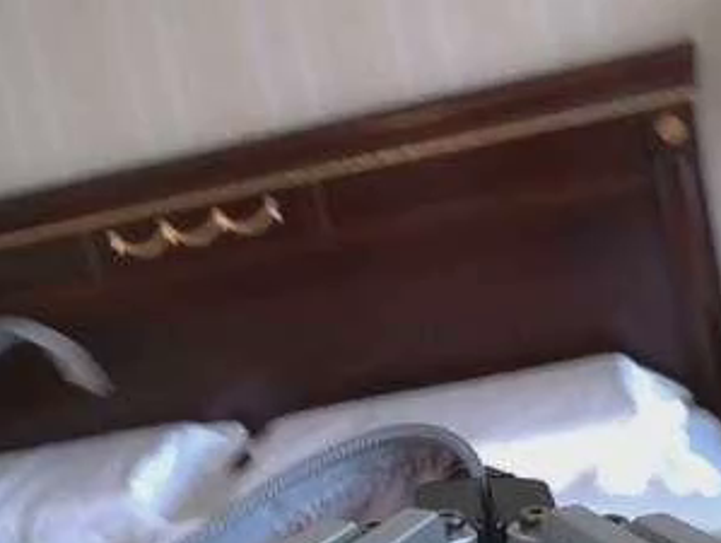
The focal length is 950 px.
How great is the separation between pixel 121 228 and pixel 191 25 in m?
0.418

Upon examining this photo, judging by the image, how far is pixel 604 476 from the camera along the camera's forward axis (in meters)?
1.306

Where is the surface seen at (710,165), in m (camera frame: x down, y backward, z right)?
(-0.193, -1.684, 0.634)

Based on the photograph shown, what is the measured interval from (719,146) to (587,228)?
0.919 ft

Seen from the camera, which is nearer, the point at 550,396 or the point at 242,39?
the point at 550,396

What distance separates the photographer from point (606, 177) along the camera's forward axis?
1688mm

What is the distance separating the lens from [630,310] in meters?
1.721

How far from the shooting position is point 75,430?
2.007 meters

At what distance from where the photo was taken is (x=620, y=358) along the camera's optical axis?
5.351 ft

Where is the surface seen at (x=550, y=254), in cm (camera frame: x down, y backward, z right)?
(-3.1, -173.6, 35.2)

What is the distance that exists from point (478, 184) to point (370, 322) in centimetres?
33.7

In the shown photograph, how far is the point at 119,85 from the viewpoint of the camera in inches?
75.36

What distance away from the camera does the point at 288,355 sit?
1.881 metres

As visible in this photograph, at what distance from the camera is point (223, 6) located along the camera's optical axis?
1845mm

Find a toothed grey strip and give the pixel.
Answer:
[251, 520]

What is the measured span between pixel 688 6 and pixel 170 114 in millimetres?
1001

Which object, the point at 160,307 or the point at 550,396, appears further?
the point at 160,307
